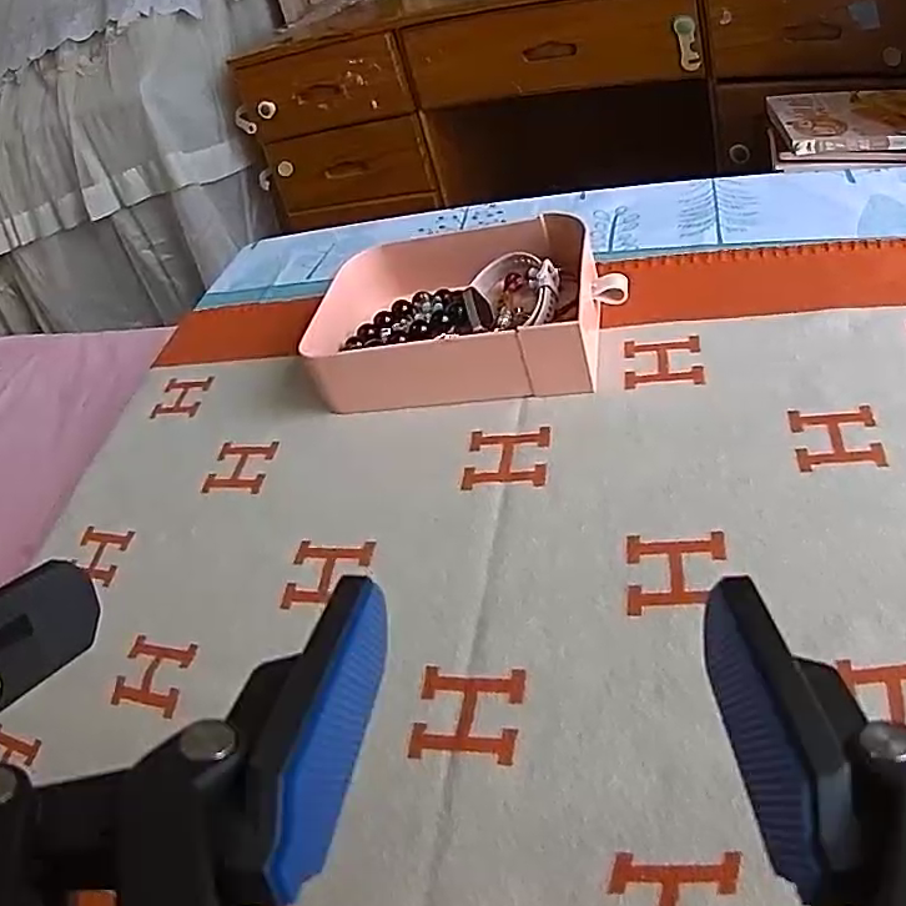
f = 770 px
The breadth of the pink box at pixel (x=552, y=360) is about 7.9 inches.
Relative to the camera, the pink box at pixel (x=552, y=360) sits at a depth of 16.6 inches.
